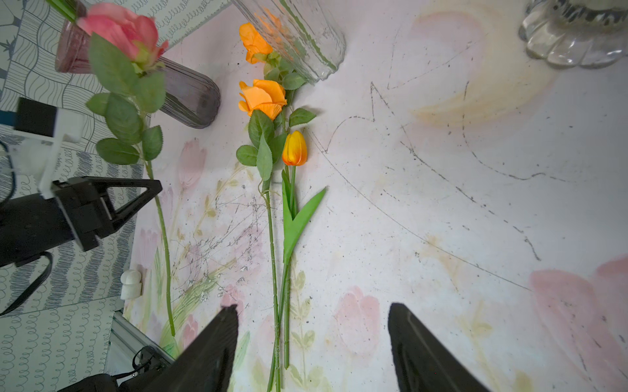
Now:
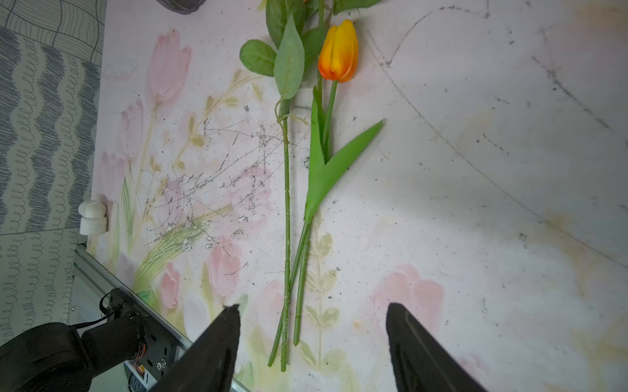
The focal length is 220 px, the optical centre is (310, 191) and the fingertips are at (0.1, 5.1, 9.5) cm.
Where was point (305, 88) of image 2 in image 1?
[279, 170]
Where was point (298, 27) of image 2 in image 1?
[268, 137]
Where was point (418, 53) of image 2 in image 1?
[341, 143]
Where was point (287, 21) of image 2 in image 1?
[261, 135]
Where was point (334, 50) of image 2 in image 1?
[289, 149]
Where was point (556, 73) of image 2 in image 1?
[414, 150]
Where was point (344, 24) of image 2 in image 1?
[294, 133]
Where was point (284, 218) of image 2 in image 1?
[271, 263]
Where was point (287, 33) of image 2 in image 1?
[261, 142]
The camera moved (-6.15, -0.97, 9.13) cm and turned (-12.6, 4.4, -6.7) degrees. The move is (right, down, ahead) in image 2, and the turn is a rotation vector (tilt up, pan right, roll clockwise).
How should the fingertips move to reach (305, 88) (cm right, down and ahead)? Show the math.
Match in image 1: (279, 170)
Lens distortion: small
Corrected for the turn = (279, 170) rotated by (12.6, -4.4, 6.7) degrees = (265, 114)
Parallax in x = 265 − 305 = -40 px
Pixels from centre = 265 − 310 = -45 px
Depth = (focal length × move right − pixels from centre × move ahead) ÷ parallax = (220 × (-6.15) − (-45) × 9.13) ÷ (-40) = (-1353 − (-410.85)) ÷ (-40) = -942.15 ÷ (-40) = 23.6 cm
Right of the camera ≈ -0.6 cm
Down from the camera ≈ -10.3 cm
Offset = (right, down, depth) − fingertips = (-0.6, -10.3, 23.6) − (0.1, 5.1, 9.5) = (-0.7, -15.4, 14.1) cm
Between the fingers? no
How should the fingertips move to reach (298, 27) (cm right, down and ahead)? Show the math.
Match in image 1: (268, 137)
Lens distortion: small, but non-square pixels can throw off triangulation
Estimated depth ≈ 21.9 cm
Right of the camera ≈ -1.2 cm
Down from the camera ≈ -15.2 cm
Offset = (right, down, depth) − fingertips = (-1.2, -15.2, 21.9) − (0.1, 5.1, 9.5) = (-1.3, -20.3, 12.4) cm
Between the fingers? no
